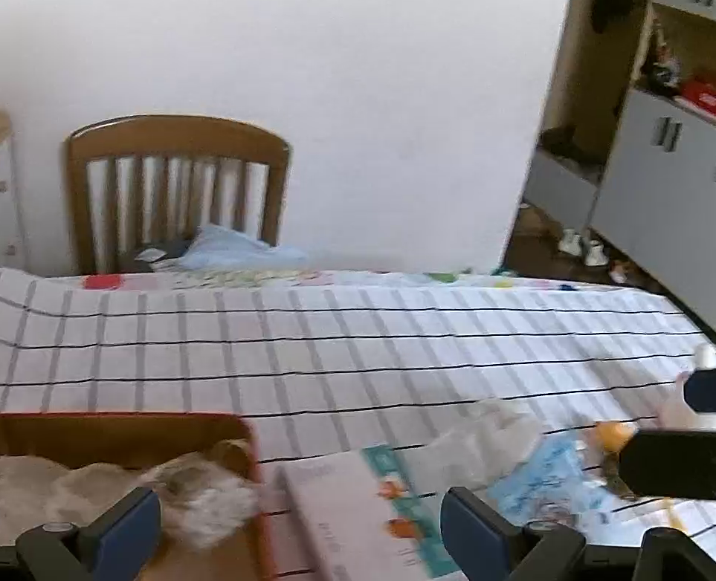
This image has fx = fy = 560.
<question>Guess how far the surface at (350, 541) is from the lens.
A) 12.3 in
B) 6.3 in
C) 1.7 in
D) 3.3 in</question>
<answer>A</answer>
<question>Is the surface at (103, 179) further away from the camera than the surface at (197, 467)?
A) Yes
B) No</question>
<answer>A</answer>
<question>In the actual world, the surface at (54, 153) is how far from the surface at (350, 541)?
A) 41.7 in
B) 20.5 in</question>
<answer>A</answer>
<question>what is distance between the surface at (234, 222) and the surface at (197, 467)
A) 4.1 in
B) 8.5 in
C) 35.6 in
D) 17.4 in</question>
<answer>C</answer>
